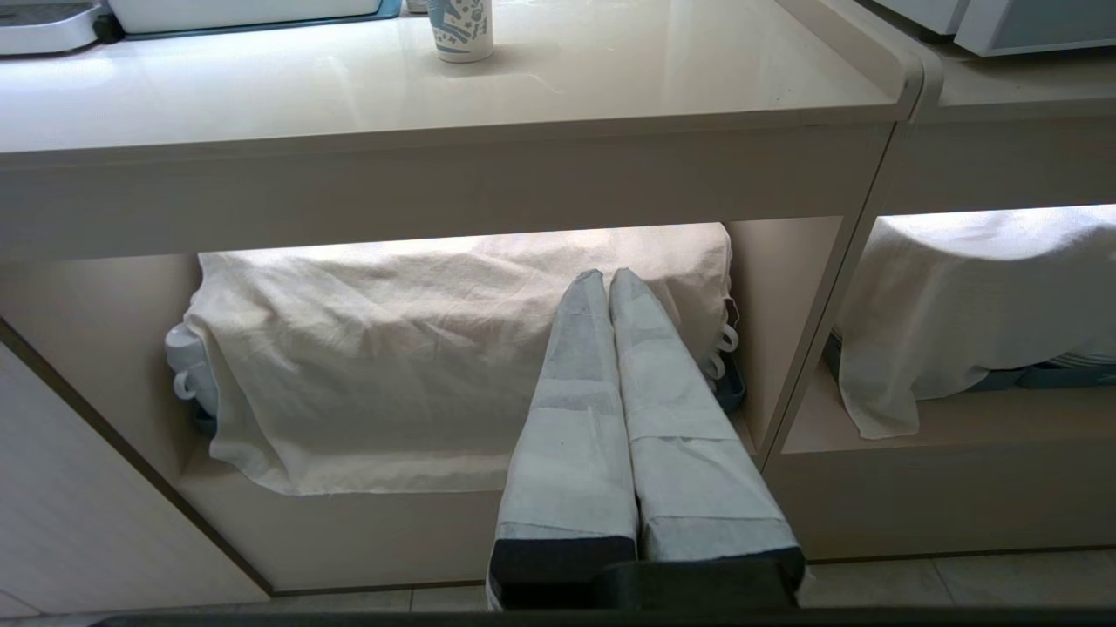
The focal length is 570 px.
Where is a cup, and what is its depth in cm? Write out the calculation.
Pixel: (471, 29)
Opposite edges: (433, 31), (492, 31)
Size in the image = 492 - 433 = 59 px
Physical size: about 5.3 cm
Distance from the camera = focal length * physical size / size in the image = 570 * 5.3 / 59 = 51.2 cm
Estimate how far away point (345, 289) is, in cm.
76.6
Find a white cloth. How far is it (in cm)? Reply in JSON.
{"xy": [982, 290], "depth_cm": 71.2}
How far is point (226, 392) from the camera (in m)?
0.755
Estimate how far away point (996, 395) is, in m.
0.833
